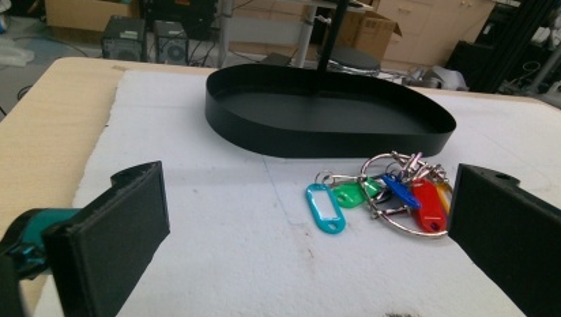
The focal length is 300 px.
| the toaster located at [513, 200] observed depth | no toaster visible |
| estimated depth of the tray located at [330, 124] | 35 centimetres |
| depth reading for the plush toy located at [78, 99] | can't see any plush toy |
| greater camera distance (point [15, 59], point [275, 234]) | point [15, 59] |
